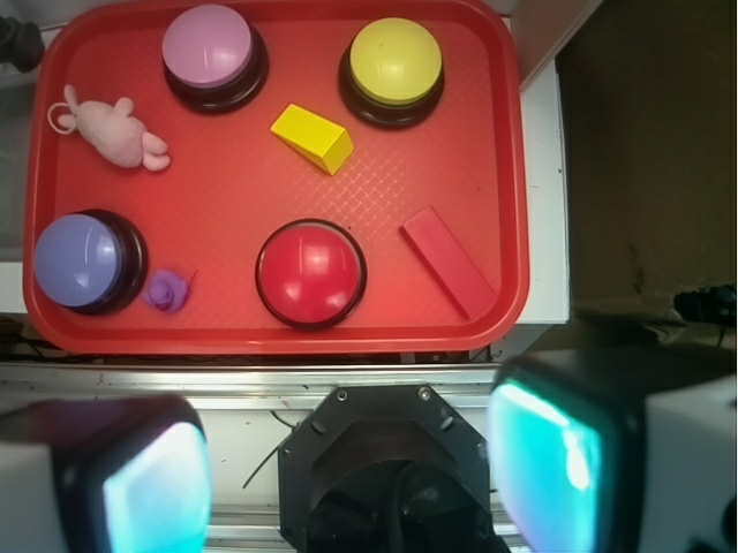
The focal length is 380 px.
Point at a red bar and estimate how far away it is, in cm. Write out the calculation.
Position in the image: (449, 262)
Edge pixels: (414, 216), (485, 311)
Span in the image = sqrt((485 - 414)^2 + (311 - 216)^2) = 119 px
Physical span ≈ 10.0 cm
Depth = focal length * physical span / span in the image = 380 * 10.0 / 119 = 31.9 cm
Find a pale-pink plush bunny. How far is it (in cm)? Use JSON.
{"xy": [117, 130], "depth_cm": 29.6}
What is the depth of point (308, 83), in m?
0.33
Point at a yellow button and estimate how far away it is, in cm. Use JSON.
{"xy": [394, 67], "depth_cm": 29.6}
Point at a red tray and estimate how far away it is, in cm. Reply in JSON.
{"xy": [232, 264], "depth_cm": 31.6}
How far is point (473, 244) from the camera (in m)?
0.33
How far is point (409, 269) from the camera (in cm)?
32.3
